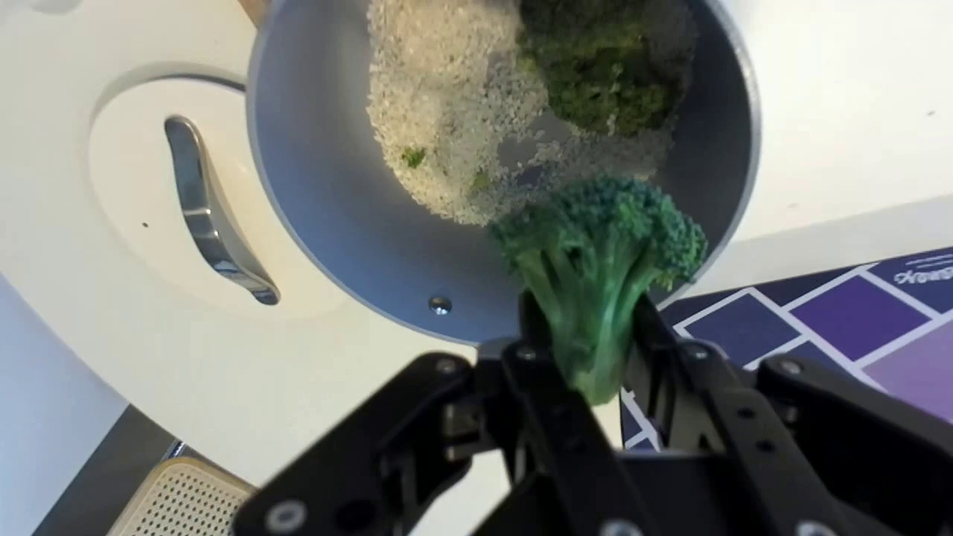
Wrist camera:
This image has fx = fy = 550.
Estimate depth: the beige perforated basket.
The beige perforated basket sits about 1066 mm away.
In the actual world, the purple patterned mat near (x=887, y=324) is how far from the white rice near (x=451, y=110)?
It comes to 277 mm.
